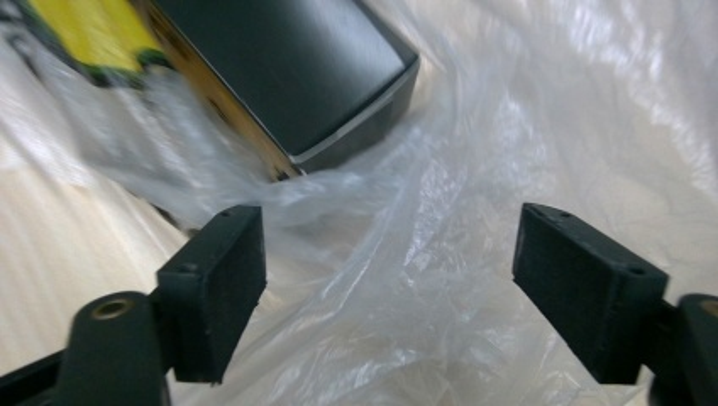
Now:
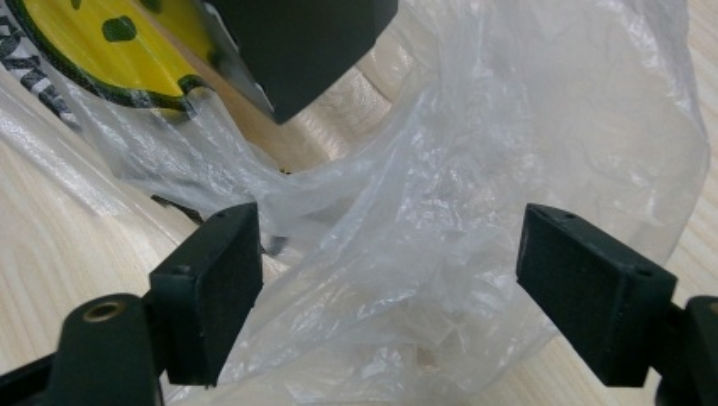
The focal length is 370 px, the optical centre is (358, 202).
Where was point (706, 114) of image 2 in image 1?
out of view
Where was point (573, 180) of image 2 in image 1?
[606, 186]
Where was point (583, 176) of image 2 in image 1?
[617, 183]
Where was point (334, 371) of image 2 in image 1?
[348, 387]
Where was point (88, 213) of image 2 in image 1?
[70, 205]
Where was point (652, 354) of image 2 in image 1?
on the gripper
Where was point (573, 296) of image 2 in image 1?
on the gripper
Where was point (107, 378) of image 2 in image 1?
on the gripper
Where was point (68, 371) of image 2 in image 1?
on the gripper
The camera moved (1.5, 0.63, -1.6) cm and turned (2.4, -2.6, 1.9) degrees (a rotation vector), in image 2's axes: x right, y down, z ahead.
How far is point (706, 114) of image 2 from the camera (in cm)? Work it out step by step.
In image 1: out of view, so can't triangulate
Estimated depth ≈ 17.0 cm
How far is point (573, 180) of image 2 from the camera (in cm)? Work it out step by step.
In image 1: (606, 186)
Lens distortion: small
Corrected for the turn = (606, 186) rotated by (-2.4, 2.6, -1.9) degrees = (630, 192)
Parallax in x = 630 − 573 = 57 px
Pixels from centre = 630 − 358 = 272 px
Depth = (focal length × move right − pixels from centre × move ahead) ÷ parallax = (370 × 1.5 − 272 × (-1.6)) ÷ 57 = (555 − (-435.2)) ÷ 57 = 990.2 ÷ 57 = 17.4 cm
